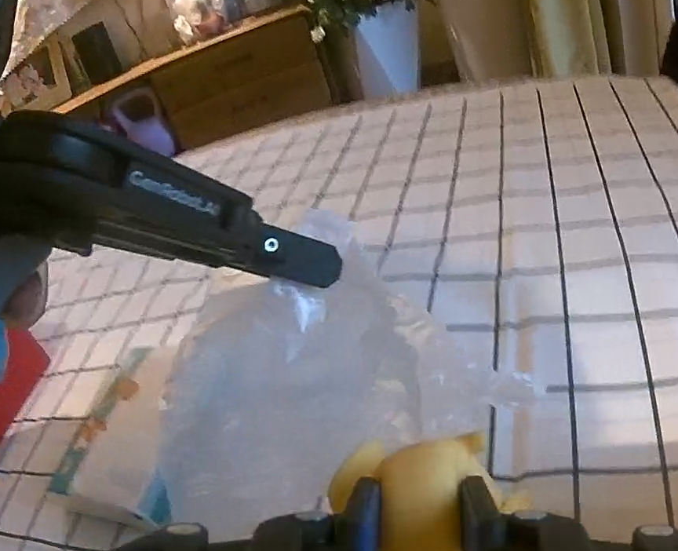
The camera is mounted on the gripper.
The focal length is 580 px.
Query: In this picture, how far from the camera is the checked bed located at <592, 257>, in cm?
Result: Approx. 32.2cm
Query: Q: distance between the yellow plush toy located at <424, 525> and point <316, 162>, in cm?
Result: Approx. 48.8cm
